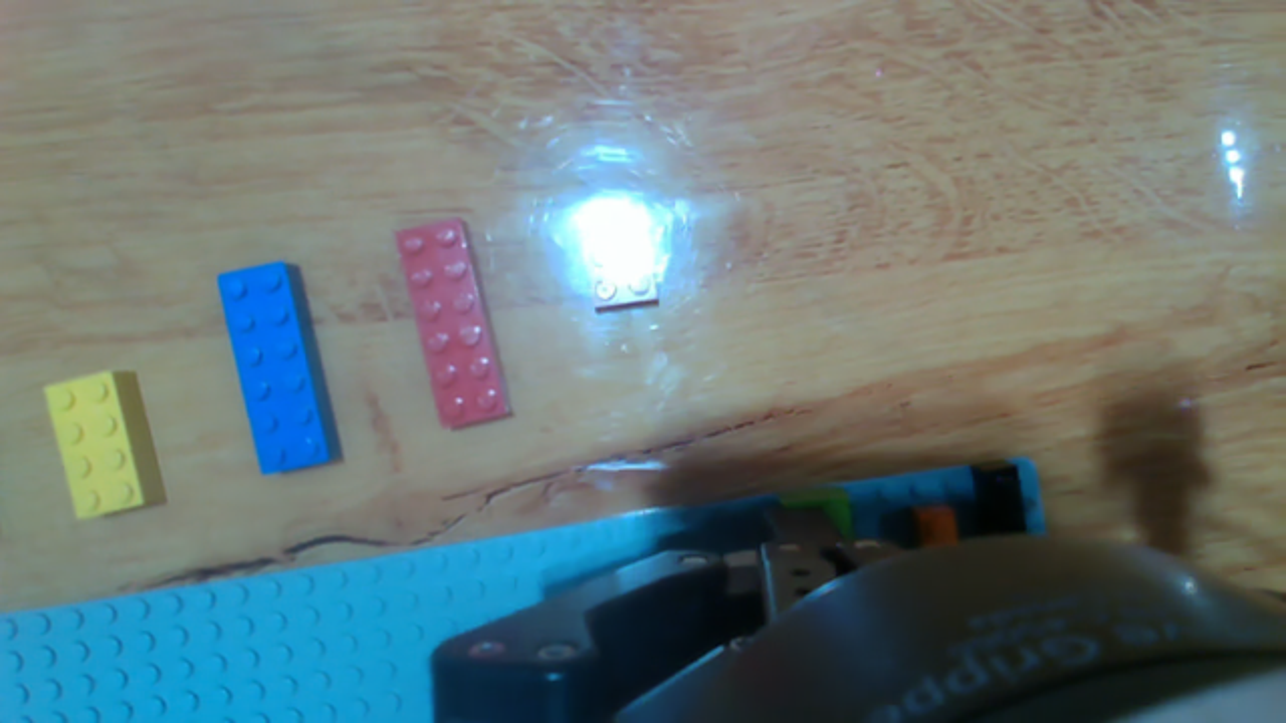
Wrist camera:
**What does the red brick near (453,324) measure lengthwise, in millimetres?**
about 49 mm

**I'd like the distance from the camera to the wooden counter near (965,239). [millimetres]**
about 227 mm

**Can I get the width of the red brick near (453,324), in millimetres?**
about 17 mm

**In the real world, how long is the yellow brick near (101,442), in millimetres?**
about 32 mm

